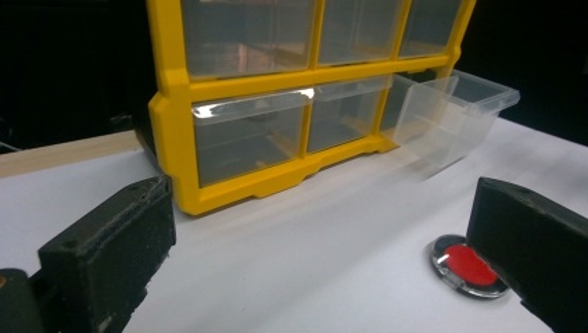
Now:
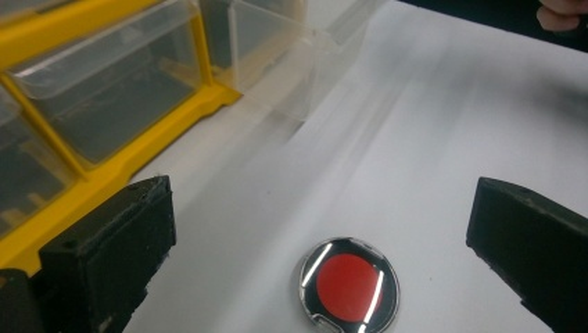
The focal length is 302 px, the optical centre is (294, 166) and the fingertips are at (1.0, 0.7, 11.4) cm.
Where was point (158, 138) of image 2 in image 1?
[340, 153]
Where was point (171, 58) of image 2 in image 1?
[352, 116]
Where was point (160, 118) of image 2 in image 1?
[342, 143]
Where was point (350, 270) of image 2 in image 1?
[470, 257]
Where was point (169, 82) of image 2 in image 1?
[347, 129]
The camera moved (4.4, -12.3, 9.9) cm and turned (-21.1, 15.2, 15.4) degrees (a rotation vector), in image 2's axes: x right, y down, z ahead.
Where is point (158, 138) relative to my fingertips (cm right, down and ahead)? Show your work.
In image 1: (340, 153)
Lens distortion: small
Corrected for the turn = (340, 153) rotated by (21.1, -15.2, -15.4) degrees = (238, 33)
Disparity in y = 33 - 138 = -105 px
Pixels from centre = 33 - 166 = -133 px
Depth = (focal length * move down - pixels from centre * move ahead) / disparity = (302 * (-12.3) - (-133) * 9.9) / (-105) = (-3714.6 - (-1316.7)) / (-105) = -2397.9 / (-105) = 22.8 cm
Right of the camera = (x - centre x) * depth / focal length = (158 - 294) * 22.8 / 302 = -10.3 cm
Down from the camera = (y - centre y) * depth / focal length = (138 - 166) * 22.8 / 302 = -2.1 cm
Offset = (right, down, depth) - fingertips = (-10.3, -2.1, 22.8) - (1.0, 0.7, 11.4) = (-11.3, -2.8, 11.4) cm
Is that point where the fingertips would close? no
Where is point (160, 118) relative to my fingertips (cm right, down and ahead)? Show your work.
In image 1: (342, 143)
Lens distortion: small
Corrected for the turn = (342, 143) rotated by (21.1, -15.2, -15.4) degrees = (237, 21)
Disparity in y = 21 - 118 = -97 px
Pixels from centre = 21 - 166 = -145 px
Depth = (focal length * move down - pixels from centre * move ahead) / disparity = (302 * (-12.3) - (-145) * 9.9) / (-97) = (-3714.6 - (-1435.5)) / (-97) = -2279.1 / (-97) = 23.5 cm
Right of the camera = (x - centre x) * depth / focal length = (160 - 294) * 23.5 / 302 = -10.4 cm
Down from the camera = (y - centre y) * depth / focal length = (118 - 166) * 23.5 / 302 = -3.7 cm
Offset = (right, down, depth) - fingertips = (-10.4, -3.7, 23.5) - (1.0, 0.7, 11.4) = (-11.4, -4.4, 12.1) cm
Is that point where the fingertips would close? no
